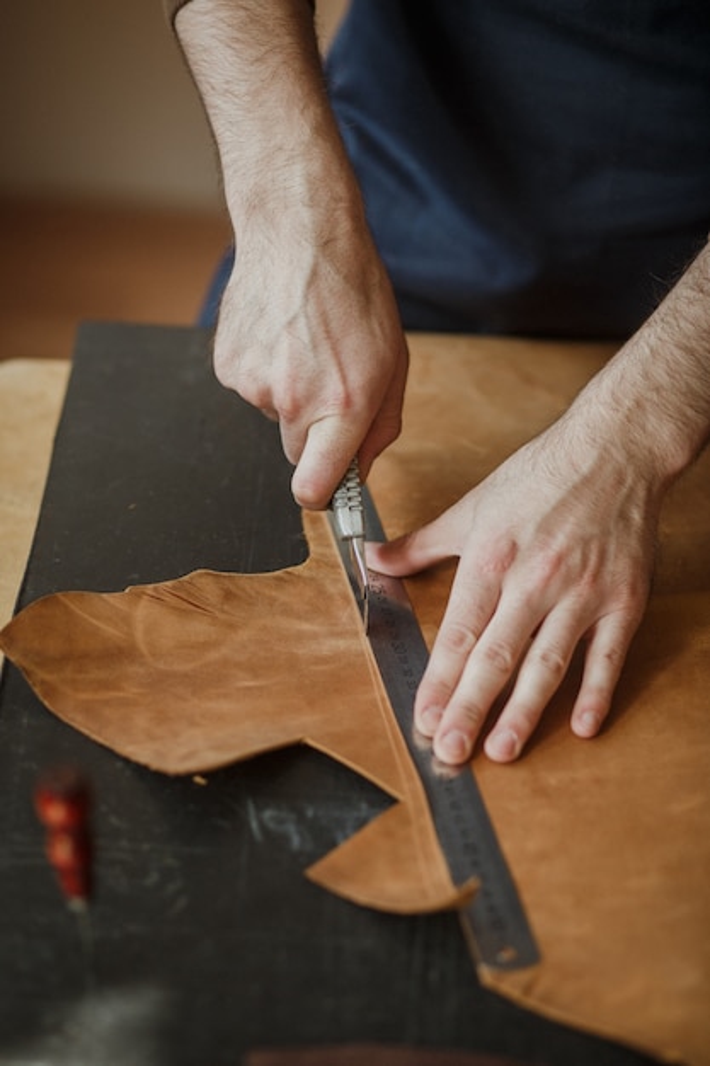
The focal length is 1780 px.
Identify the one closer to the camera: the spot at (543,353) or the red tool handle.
The red tool handle.

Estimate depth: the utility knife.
36.5 inches.

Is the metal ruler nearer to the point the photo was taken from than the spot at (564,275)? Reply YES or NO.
YES.

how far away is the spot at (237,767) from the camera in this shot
32.6 inches.

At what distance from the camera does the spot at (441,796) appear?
32.2 inches.

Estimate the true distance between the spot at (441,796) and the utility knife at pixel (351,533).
6.6 inches.

